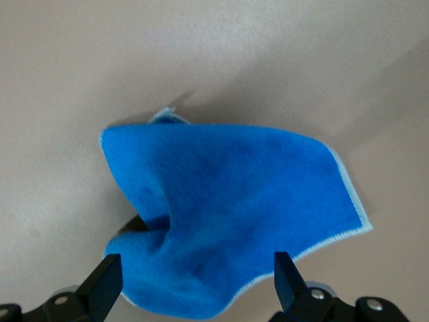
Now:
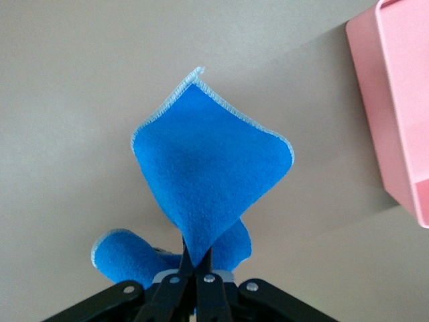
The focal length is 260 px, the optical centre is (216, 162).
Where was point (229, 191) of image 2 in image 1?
moved
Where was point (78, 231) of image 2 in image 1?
out of view
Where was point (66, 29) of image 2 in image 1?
out of view
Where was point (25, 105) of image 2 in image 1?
out of view
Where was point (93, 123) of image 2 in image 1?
[69, 270]
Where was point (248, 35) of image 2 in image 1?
[324, 39]
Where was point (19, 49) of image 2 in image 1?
out of view
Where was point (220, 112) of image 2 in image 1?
moved
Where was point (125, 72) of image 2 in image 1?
[99, 175]
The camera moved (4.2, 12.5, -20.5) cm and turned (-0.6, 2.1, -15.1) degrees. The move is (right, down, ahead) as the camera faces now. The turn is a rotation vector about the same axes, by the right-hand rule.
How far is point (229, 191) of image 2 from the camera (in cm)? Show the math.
In image 1: it moved, so can't triangulate
Depth by eye ≈ 16.1 cm
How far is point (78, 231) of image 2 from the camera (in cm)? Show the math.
In image 1: out of view, so can't triangulate
Depth by eye ≈ 51.3 cm
